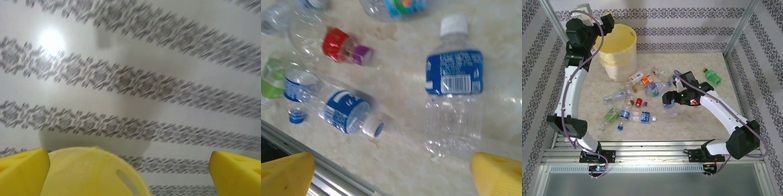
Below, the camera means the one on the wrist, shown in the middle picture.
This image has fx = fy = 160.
the point at column 495, row 159 camera depth ... 80 mm
measured depth of the point at column 475, row 126 ... 216 mm
the point at column 502, row 16 z-depth ... 192 mm
